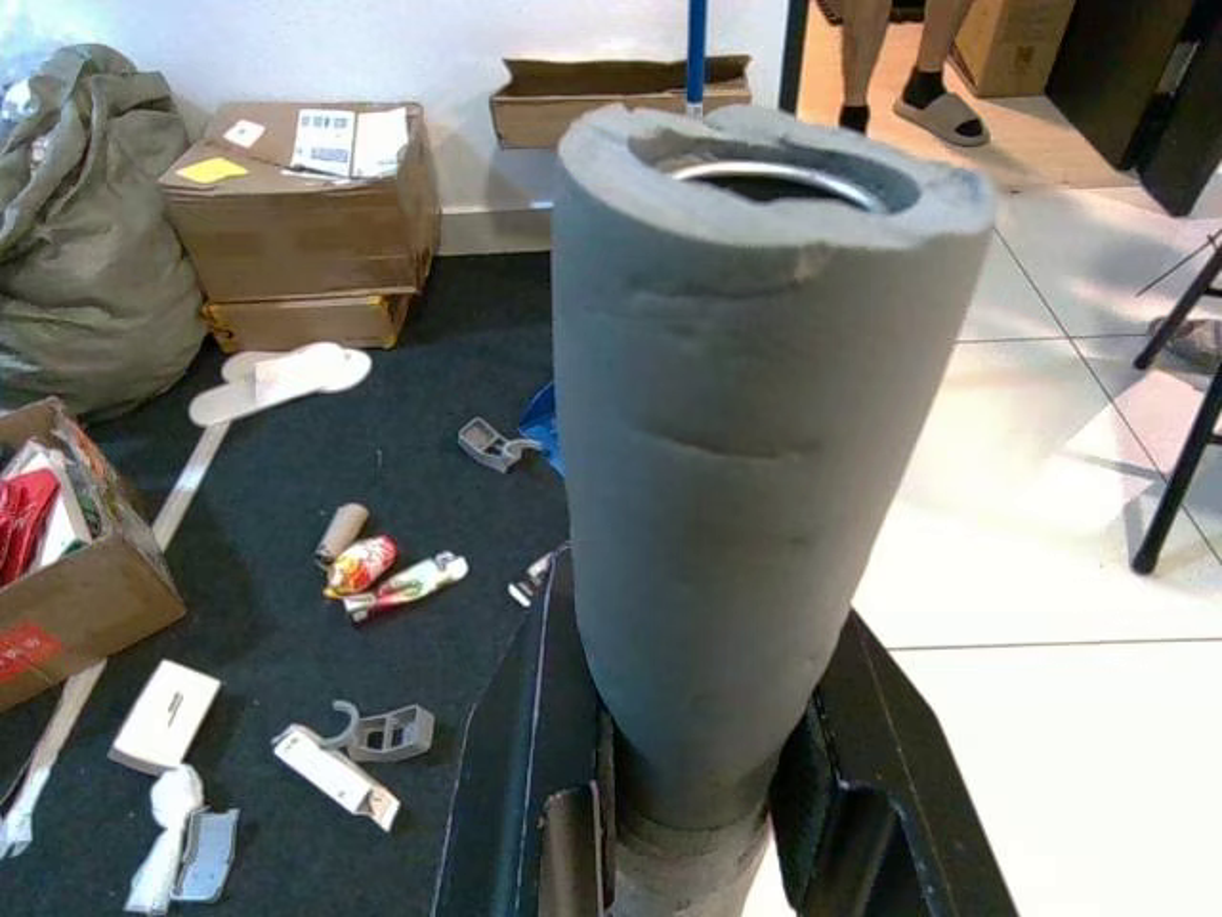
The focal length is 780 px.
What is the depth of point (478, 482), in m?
1.144
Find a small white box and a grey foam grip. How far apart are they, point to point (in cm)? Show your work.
Small white box: pixel (159, 730), depth ~ 85.8 cm
Grey foam grip: pixel (753, 352), depth ~ 5.6 cm
Gap across the image ~ 59.4 cm
Depth gap = 85.8 - 5.6 = 80.2 cm
Total distance = sqrt(gap across the image**2 + depth gap**2) = sqrt(59.4**2 + 80.2**2) = 99.8 cm
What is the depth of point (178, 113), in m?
1.351
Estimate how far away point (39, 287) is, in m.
1.098
